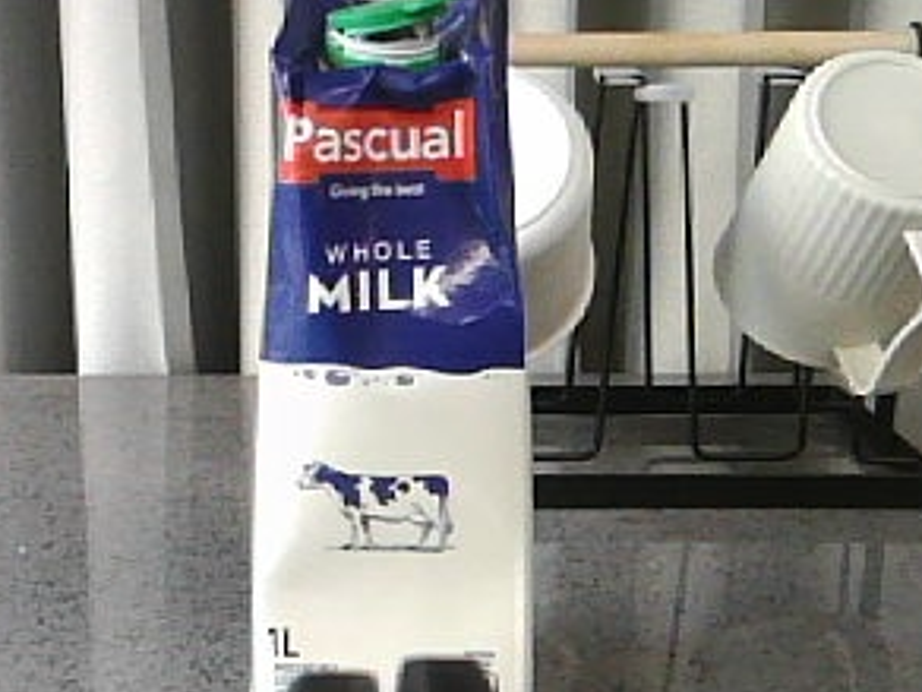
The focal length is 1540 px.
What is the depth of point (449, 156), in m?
0.38
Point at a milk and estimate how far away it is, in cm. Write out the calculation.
Location: (389, 371)
Edge pixels: (260, 357), (525, 357)
Apparent size = 525 − 260 = 265 px
True size ≈ 6.5 cm
Depth = focal length × true size ÷ apparent size = 1540 × 6.5 ÷ 265 = 37.8 cm
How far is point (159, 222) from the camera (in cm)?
76.5
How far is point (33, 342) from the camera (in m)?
0.81
